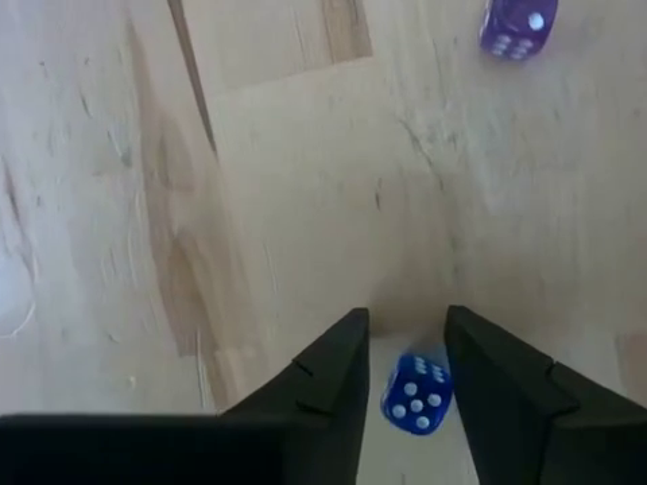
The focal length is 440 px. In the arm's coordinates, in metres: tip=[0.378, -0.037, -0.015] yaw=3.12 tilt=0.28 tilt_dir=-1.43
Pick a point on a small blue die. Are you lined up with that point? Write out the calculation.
Small blue die: pixel (417, 396)
Where the gripper would land: (412, 321)
Gap right in the picture ~ 0.001 m
Gap up in the picture ~ -0.016 m
Picture right, in the arm's axes = (cos(yaw), sin(yaw)) = (cos(3.12), sin(3.12)) = (-1.000, 0.022)
Picture up, in the arm's axes = (-sin(yaw), cos(yaw)) = (-0.022, -1.000)
Move = gap right * picture right + gap up * picture up = 0.001 * (-1.000, 0.022) + (-0.016) * (-0.022, -1.000) = (-0.001, 0.016) m
Goal = tip + move = (0.378, -0.037) + (-0.001, 0.016) = (0.377, -0.021) m
Length of the move = sqrt((-0.001)**2 + 0.016**2) = 0.016 m
Lined up (within 0.02 m)? 0.016 < 0.02, so yes
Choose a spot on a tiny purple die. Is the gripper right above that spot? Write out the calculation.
Tiny purple die: pixel (519, 19)
Where the gripper would land: (412, 321)
Gap right in the picture ~ 0.023 m
Gap up in the picture ~ 0.069 m
Picture right, in the arm's axes = (cos(yaw), sin(yaw)) = (cos(3.12), sin(3.12)) = (-1.000, 0.022)
Picture up, in the arm's axes = (-sin(yaw), cos(yaw)) = (-0.022, -1.000)
Move = gap right * picture right + gap up * picture up = 0.023 * (-1.000, 0.022) + 0.069 * (-0.022, -1.000) = (-0.025, -0.068) m
Goal = tip + move = (0.378, -0.037) + (-0.025, -0.068) = (0.353, -0.105) m
Length of the move = sqrt((-0.025)**2 + (-0.068)**2) = 0.072 m
Lined up (within 0.02 m)? 0.072 >= 0.02, so no
